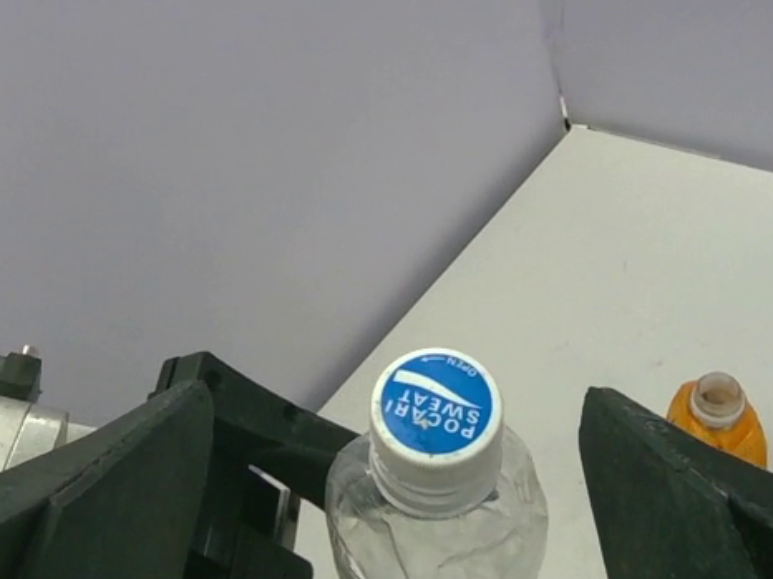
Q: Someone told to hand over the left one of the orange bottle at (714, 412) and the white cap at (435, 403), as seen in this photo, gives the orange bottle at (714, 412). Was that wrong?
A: yes
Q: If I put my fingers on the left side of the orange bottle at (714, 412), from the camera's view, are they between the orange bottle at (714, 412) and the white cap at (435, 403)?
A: yes
